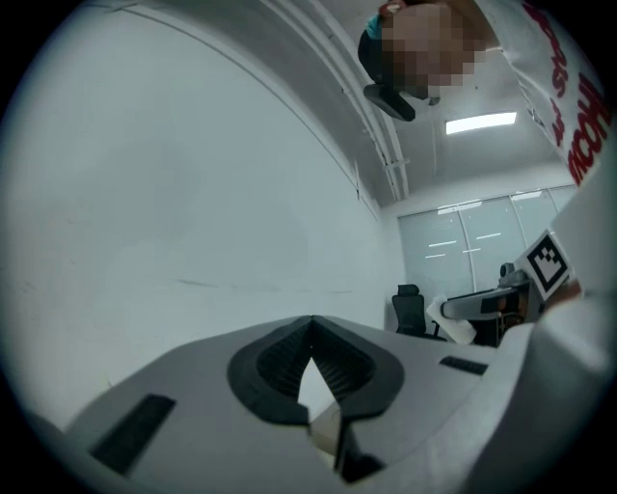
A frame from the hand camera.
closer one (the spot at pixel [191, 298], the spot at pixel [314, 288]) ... spot at pixel [191, 298]
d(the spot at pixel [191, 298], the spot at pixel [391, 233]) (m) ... 2.45
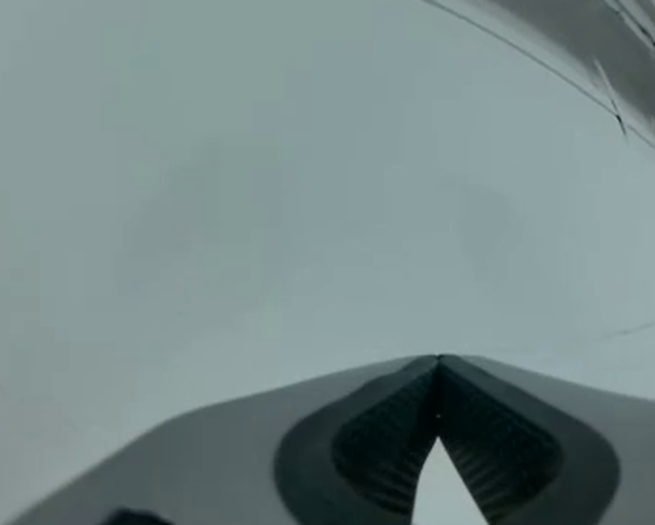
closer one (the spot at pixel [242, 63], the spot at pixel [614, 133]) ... spot at pixel [242, 63]
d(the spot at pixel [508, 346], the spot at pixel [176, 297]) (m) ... 0.51
